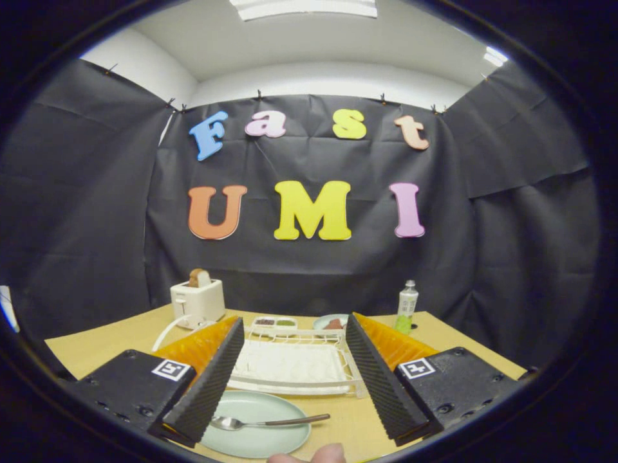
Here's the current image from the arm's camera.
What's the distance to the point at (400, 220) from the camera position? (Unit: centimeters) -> around 93 centimeters
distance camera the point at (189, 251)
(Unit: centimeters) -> around 90 centimeters
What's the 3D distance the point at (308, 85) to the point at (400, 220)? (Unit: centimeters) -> around 114 centimeters
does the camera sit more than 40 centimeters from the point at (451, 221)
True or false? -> true
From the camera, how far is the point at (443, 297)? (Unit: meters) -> around 0.85 meters
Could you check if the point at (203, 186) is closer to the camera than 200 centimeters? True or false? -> true
